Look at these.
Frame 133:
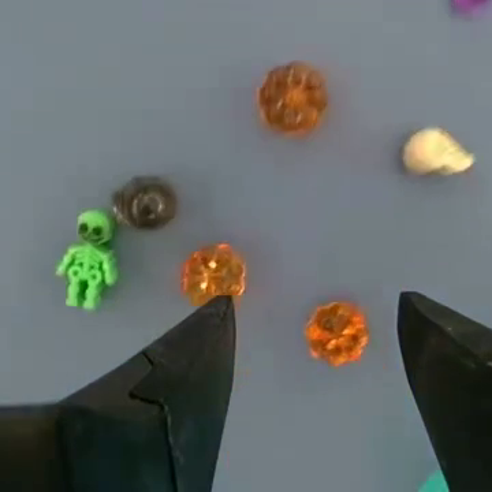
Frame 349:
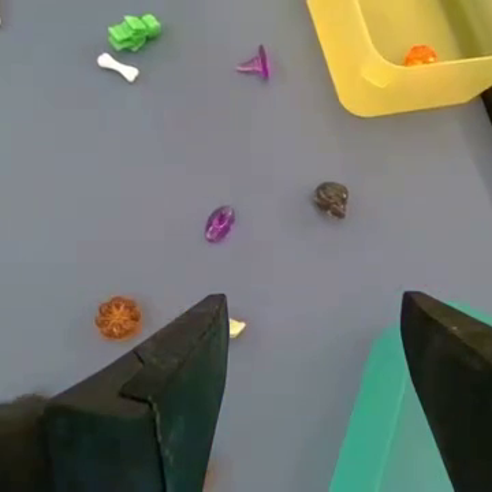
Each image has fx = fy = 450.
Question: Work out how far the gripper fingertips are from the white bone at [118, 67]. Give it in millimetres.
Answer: 240

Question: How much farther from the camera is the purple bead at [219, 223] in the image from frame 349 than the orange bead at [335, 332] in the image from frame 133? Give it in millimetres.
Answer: 101

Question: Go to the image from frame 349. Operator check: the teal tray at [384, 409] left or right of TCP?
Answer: right

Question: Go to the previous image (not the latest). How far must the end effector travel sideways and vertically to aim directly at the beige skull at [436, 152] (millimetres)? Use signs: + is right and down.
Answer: [47, -32]

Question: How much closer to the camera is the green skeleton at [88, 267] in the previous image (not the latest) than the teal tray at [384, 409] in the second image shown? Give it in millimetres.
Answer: 65

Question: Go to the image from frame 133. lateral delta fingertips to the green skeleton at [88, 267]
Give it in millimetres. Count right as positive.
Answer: -72

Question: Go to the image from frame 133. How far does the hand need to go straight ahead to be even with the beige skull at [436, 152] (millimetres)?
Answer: 60

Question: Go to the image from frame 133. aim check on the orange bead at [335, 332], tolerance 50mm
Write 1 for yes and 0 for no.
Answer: 1

